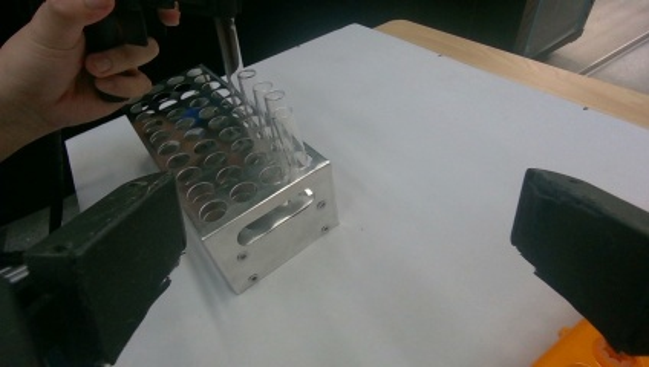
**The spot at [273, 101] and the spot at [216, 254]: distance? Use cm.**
Around 11.0 cm, point to point.

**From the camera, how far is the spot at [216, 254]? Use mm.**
Depth: 218 mm.

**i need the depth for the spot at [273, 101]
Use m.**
Looks like 0.230 m.

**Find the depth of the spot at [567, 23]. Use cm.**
Its depth is about 162.3 cm.

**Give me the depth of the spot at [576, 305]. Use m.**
Close to 0.071 m.

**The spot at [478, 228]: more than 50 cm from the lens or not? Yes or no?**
No

